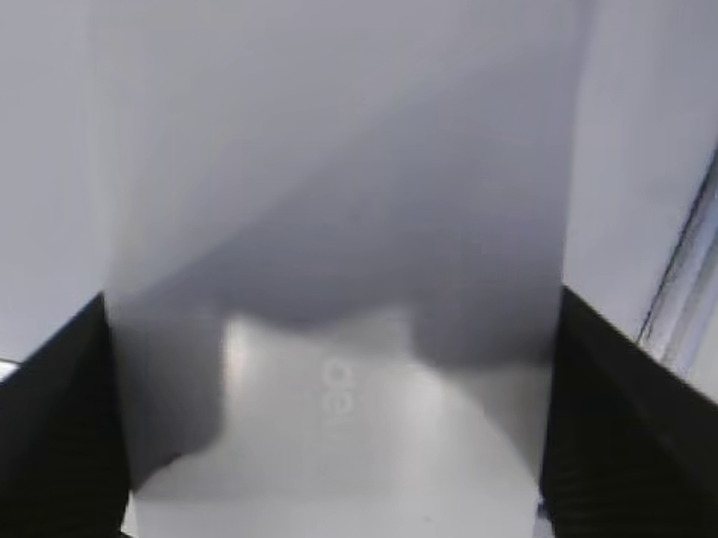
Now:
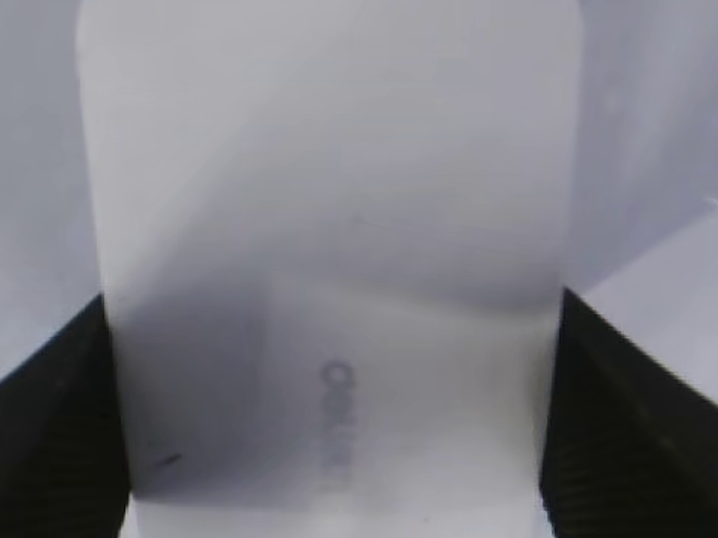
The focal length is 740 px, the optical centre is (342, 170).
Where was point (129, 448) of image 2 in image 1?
on the gripper
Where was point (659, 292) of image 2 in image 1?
out of view
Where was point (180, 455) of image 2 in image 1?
moved
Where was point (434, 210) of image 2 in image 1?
out of view
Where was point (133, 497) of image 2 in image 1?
on the gripper
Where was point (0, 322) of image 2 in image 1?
out of view
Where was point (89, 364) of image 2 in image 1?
on the gripper
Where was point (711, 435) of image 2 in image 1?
on the gripper
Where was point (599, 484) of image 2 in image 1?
on the gripper
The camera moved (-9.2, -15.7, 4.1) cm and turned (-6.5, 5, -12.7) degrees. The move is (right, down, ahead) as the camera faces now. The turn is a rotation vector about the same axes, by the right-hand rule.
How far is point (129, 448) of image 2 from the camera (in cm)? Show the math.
In image 1: it moves with the camera, so can't triangulate
Depth by eye ≈ 10.5 cm
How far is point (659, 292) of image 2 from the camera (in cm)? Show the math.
In image 1: out of view, so can't triangulate
Depth by eye ≈ 14.8 cm
